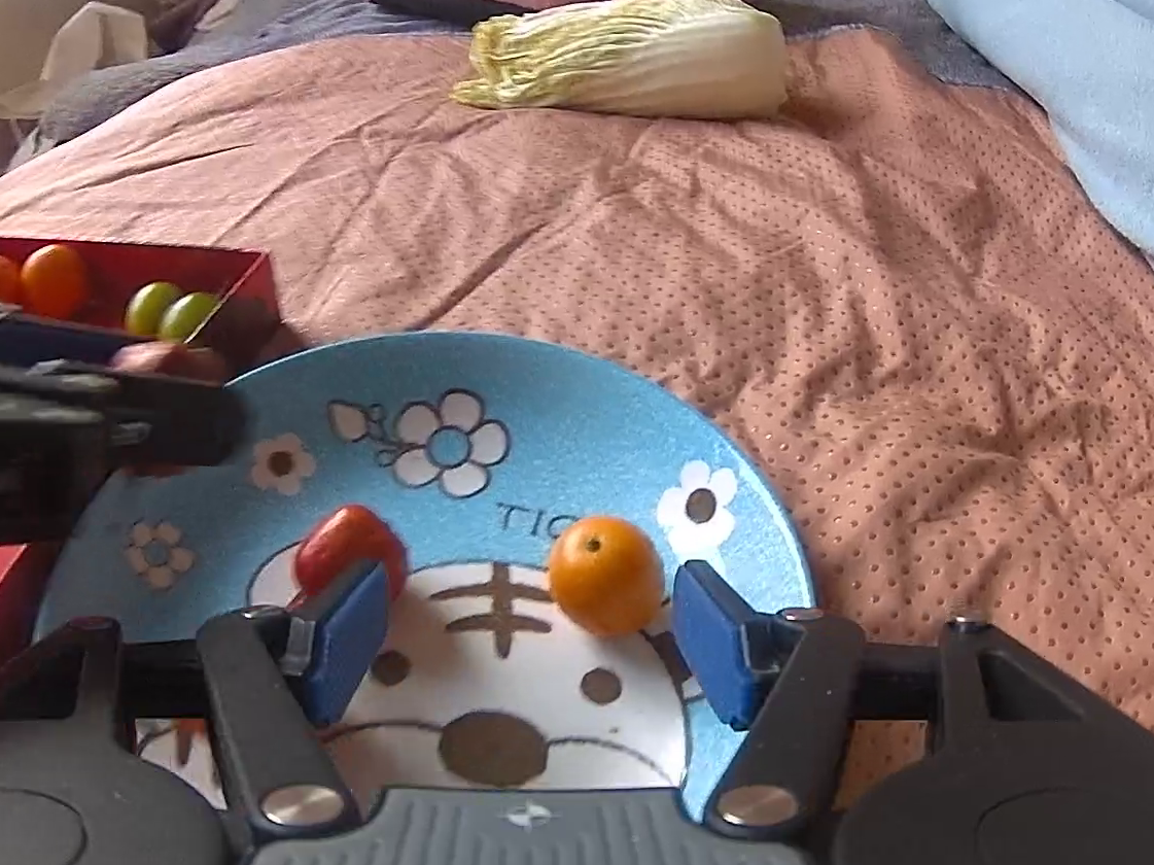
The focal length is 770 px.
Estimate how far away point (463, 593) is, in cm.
21.3
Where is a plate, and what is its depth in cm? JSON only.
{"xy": [584, 409], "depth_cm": 24.6}
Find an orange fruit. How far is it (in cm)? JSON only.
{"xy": [603, 574], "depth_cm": 18.4}
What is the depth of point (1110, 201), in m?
0.310
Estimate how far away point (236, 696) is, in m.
0.073
